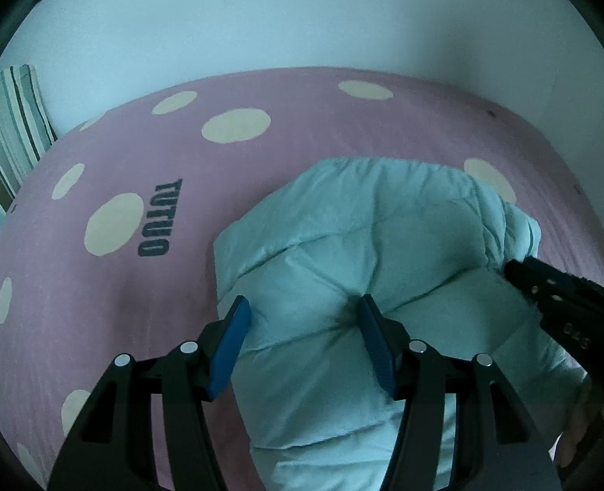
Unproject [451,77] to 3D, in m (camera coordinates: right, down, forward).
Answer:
(0.388, -0.436, 0.412)

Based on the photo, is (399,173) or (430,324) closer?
(430,324)

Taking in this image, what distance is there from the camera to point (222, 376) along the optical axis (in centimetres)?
7.4

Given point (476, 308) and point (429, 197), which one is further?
point (429, 197)

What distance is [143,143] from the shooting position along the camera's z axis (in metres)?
0.29

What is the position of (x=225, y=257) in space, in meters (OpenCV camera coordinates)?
(-0.049, 0.008, 0.146)

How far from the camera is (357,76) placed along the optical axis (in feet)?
1.31

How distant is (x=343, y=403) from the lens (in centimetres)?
8.5

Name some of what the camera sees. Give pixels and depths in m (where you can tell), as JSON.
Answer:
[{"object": "white wall", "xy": [305, 30]}, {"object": "pink sheet", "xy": [111, 302], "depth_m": 0.165}, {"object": "striped cloth", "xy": [22, 119]}, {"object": "word TUTUO", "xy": [159, 224], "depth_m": 0.209}]

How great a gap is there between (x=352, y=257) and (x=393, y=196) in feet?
0.17

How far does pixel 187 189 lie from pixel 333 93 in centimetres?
28.9

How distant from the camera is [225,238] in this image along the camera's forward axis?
0.509 ft

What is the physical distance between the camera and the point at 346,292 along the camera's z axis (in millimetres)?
119

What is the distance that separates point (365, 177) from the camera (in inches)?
5.87

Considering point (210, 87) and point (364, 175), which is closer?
point (364, 175)

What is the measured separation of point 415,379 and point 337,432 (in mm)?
47

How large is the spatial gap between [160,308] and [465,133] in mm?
491

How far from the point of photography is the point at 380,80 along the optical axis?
398 mm
